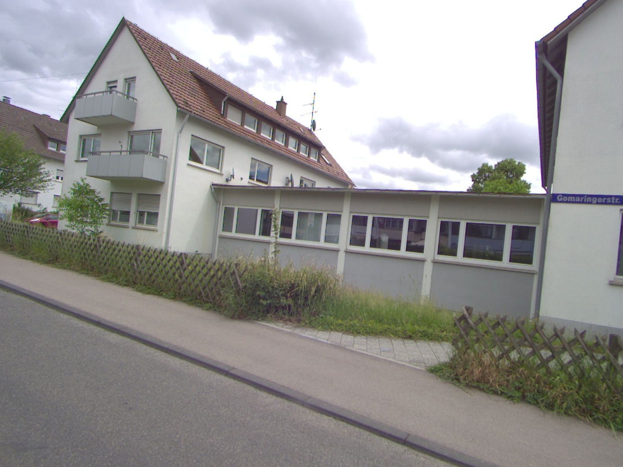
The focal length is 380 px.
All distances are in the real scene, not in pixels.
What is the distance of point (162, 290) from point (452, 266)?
9.83 m

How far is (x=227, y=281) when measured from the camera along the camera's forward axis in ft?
22.4

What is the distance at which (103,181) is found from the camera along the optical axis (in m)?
20.3

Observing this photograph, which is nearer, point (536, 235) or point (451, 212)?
point (536, 235)

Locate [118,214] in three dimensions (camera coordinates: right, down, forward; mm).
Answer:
(-9444, -894, 19584)

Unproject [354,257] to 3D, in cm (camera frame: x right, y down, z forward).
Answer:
(179, 96, 1565)

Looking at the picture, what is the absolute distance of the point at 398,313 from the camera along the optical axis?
7086 mm

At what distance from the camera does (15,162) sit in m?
34.3

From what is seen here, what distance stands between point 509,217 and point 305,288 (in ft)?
29.5

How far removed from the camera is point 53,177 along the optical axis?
4405 cm

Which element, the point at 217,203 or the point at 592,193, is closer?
the point at 592,193

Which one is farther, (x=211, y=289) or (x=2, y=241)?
(x=2, y=241)

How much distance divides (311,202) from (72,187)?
45.9 ft

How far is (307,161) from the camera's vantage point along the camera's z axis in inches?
1036

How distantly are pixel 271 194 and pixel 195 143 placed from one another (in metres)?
6.34

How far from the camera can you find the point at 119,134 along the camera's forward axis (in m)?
19.9

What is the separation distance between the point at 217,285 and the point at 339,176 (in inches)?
933

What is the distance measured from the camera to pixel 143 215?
19.0 m

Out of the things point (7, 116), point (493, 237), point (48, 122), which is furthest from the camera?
point (48, 122)

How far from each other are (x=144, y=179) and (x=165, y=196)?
1.20 m

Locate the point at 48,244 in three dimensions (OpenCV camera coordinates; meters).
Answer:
(-6.84, 0.28, 10.46)

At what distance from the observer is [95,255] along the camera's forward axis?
9355mm

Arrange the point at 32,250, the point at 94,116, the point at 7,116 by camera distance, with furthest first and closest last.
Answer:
the point at 7,116, the point at 94,116, the point at 32,250
